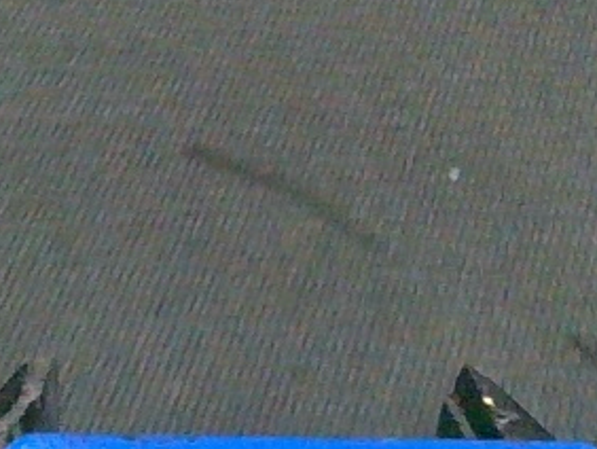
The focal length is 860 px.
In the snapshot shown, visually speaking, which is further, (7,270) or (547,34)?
(547,34)

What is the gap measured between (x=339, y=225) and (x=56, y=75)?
0.192 feet

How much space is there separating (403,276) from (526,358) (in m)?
0.024

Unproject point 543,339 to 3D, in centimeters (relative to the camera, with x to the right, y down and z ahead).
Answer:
(4.0, 1.9, 15.0)

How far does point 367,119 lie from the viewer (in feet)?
0.520

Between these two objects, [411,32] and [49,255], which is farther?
[411,32]

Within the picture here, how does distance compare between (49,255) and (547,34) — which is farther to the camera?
(547,34)

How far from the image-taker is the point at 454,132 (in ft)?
0.525

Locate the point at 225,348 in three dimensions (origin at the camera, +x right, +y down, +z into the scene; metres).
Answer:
(-0.012, 0.021, 0.142)

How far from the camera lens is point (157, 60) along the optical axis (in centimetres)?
15.7

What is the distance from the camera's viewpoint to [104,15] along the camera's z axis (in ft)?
0.519

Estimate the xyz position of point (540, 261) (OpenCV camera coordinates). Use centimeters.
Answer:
(4.1, 0.6, 15.4)

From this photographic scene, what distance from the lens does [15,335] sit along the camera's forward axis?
0.138m

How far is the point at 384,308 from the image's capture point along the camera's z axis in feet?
0.485

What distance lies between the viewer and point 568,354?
0.149 meters

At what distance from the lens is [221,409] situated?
139mm

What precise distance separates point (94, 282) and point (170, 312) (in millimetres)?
14

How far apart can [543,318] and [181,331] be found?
0.061 metres

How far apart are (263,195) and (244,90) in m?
0.021

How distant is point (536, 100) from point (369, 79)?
0.031 meters

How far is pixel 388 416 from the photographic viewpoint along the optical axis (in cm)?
14.2
